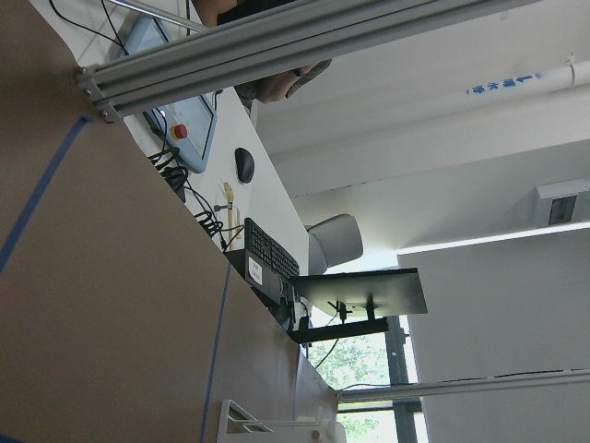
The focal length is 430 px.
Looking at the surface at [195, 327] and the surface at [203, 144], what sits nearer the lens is the surface at [195, 327].
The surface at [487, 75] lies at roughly 253.8 cm from the camera.
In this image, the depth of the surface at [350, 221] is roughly 237.8 cm.
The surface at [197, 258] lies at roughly 71.1 cm from the camera.
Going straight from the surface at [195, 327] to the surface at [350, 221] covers 178.4 cm.
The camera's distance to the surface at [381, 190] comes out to 246.3 cm.
